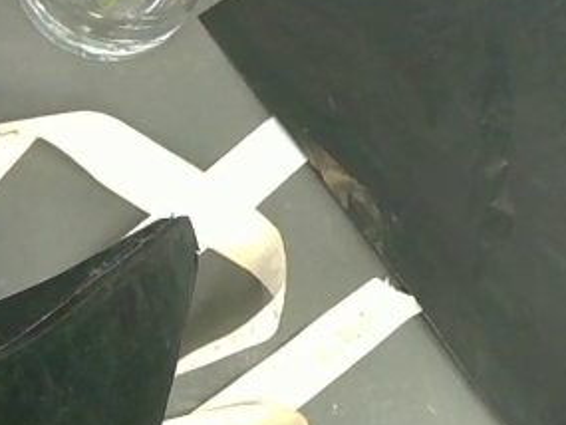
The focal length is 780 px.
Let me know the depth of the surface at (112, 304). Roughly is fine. about 11 cm
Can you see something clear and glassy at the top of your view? Yes, the rounded base of something clear and glassy is visible at the top left.
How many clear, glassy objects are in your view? There is one clear, glassy object in view.
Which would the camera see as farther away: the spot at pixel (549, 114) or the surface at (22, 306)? the spot at pixel (549, 114)
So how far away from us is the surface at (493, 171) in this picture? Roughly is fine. about 40 cm
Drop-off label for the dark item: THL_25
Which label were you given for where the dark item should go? The dark item should go to THL_25.
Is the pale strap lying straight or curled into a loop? The pale strap is curled into a loop.
